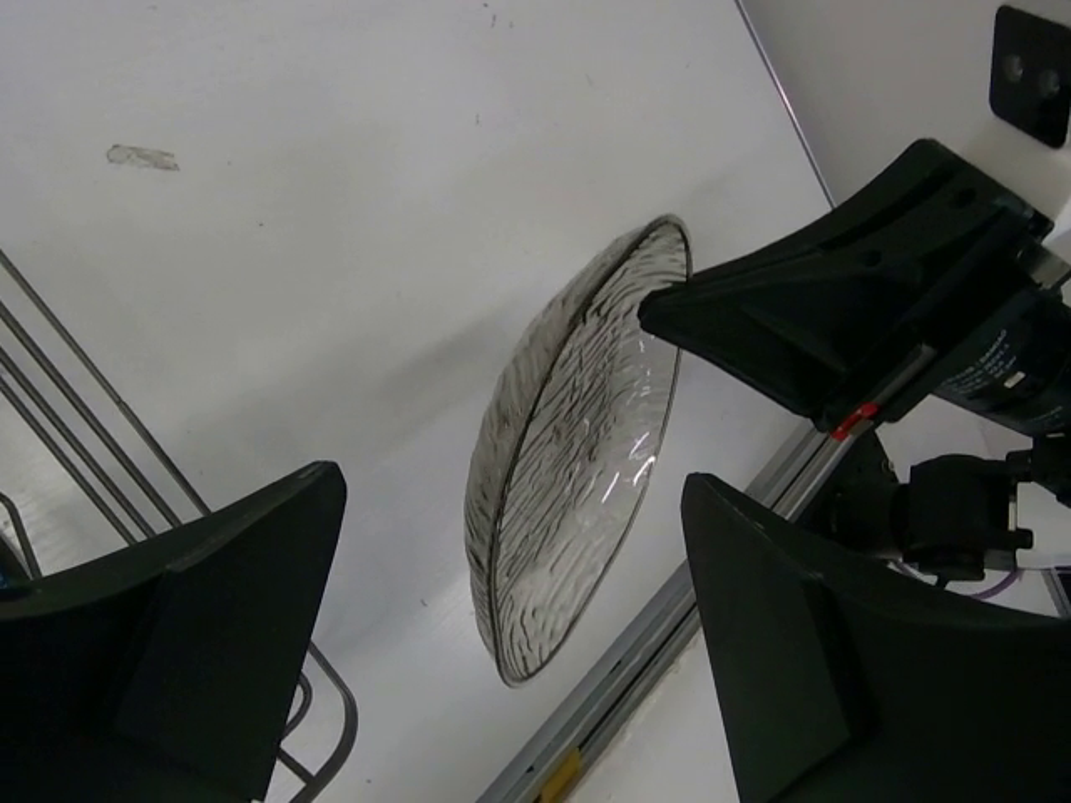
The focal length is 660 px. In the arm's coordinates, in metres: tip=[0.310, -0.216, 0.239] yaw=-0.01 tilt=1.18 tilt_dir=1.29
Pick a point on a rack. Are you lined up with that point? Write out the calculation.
Rack: pixel (76, 417)
Going straight down, the gripper lands at: (492, 483)
Offset right in the picture ≈ -0.093 m
Offset up in the picture ≈ 0.041 m
Picture right, in the arm's axes = (cos(yaw), sin(yaw)) = (cos(-0.01), sin(-0.01)) = (1.000, -0.010)
Picture up, in the arm's axes = (-sin(yaw), cos(yaw)) = (0.010, 1.000)
Move = offset right × picture right + offset up × picture up = -0.093 × (1.000, -0.010) + 0.041 × (0.010, 1.000) = (-0.093, 0.042) m
Target = tip + move = (0.310, -0.216) + (-0.093, 0.042) = (0.217, -0.174) m
Length of the move = √((-0.093)² + 0.042²) = 0.102 m
Lined up (within 0.02 m)? 0.102 ≥ 0.02, so no
